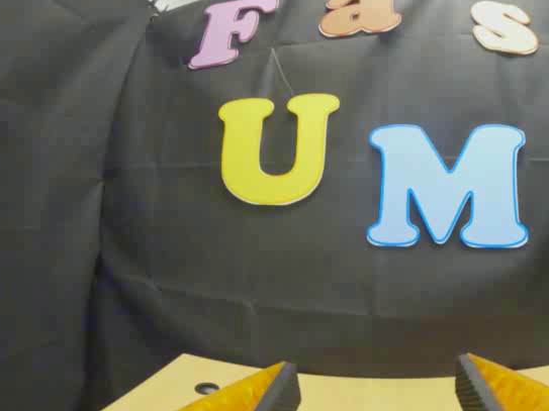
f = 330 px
How far away does the point at x=345, y=397 sit from the point where this was shot?
(A) 468 mm (B) 833 mm
Answer: A
What distance is the point at x=388, y=232 from the camera at?
(A) 802 mm (B) 550 mm (C) 1168 mm
Answer: B
What distance separates the point at x=123, y=282 from the camera?
(A) 487 mm (B) 305 mm (C) 777 mm
Answer: C
Would you say the point at x=485, y=120 or the point at x=140, y=20 is farther from the camera?
(A) the point at x=485, y=120 (B) the point at x=140, y=20
Answer: B
What's the camera depth reading for the point at x=547, y=100?
(A) 452 mm (B) 886 mm
Answer: A
depth of the point at x=435, y=54
(A) 378 mm (B) 544 mm
Answer: B
